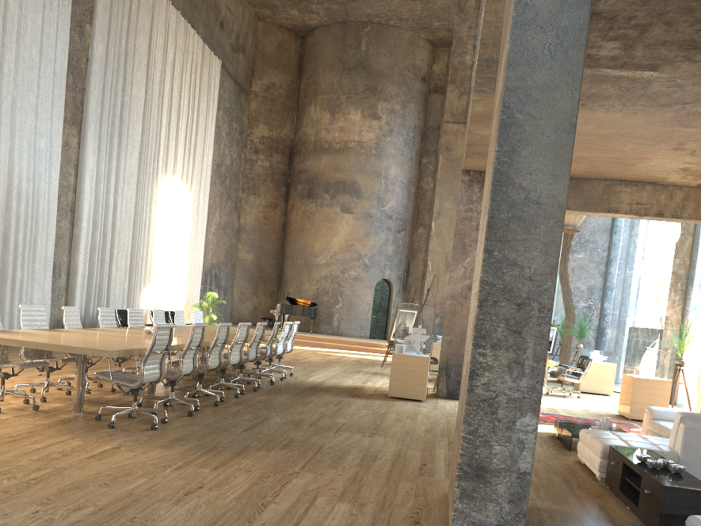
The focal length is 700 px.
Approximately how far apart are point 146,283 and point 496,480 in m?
15.4

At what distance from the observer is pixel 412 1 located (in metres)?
24.3

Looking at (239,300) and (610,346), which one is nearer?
(239,300)

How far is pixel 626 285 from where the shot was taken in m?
27.7

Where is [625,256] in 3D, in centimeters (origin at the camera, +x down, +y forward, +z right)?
(-35, 4342, 1681)

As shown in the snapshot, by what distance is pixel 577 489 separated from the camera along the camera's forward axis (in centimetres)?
582

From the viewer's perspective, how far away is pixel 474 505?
4126 millimetres

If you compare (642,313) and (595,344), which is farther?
(642,313)

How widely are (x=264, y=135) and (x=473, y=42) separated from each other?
33.4ft

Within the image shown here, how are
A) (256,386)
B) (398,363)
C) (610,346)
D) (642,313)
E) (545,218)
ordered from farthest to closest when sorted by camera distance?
(610,346)
(642,313)
(398,363)
(256,386)
(545,218)

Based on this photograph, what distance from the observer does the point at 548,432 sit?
29.5ft

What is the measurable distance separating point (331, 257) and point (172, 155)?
801cm

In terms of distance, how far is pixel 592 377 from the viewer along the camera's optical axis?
15.7 meters

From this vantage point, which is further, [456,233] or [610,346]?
[610,346]

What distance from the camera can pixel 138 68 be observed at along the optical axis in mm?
17259

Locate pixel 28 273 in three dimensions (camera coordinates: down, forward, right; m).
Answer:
(0.20, 13.11, -6.07)

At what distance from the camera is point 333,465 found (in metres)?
5.79

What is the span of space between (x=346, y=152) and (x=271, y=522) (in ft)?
74.4

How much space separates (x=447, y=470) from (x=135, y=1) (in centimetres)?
1452

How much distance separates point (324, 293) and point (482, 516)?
2173 centimetres

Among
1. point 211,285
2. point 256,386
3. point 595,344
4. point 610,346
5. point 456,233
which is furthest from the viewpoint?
point 610,346

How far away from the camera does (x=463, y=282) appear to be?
11.9 m

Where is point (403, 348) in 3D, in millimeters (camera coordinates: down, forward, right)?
(3116, 25187, 1934)
